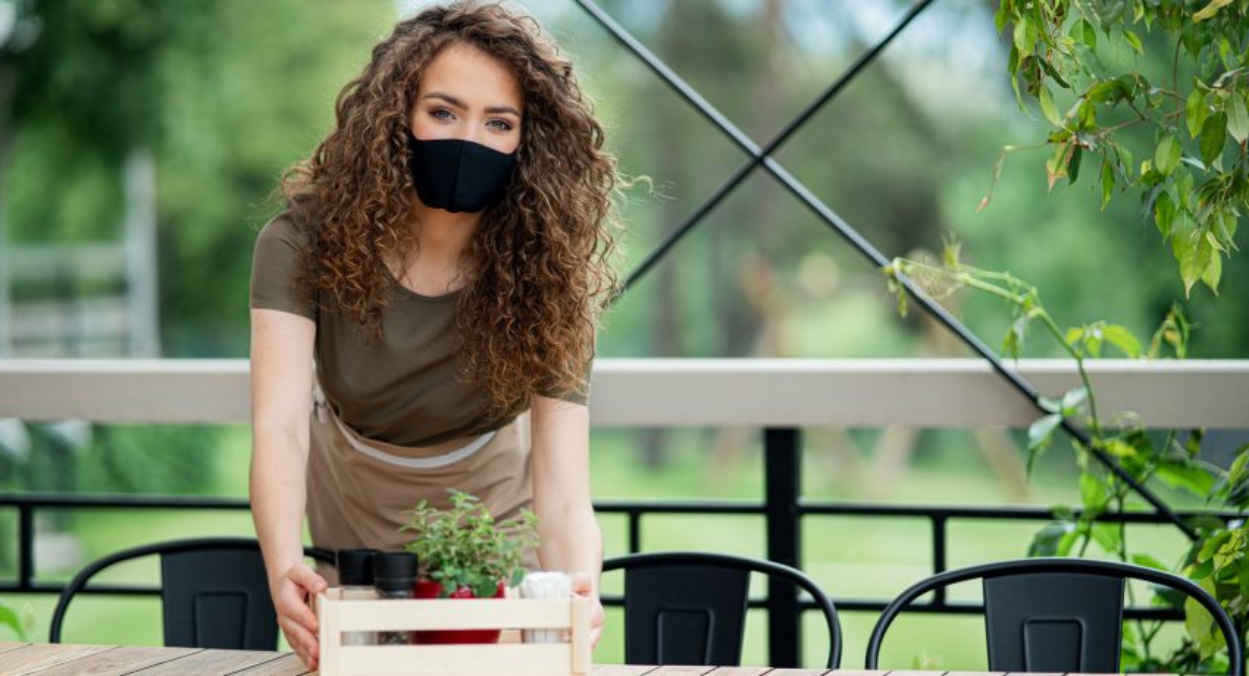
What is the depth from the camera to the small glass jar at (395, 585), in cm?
496.3
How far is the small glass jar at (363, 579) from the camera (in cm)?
499.4
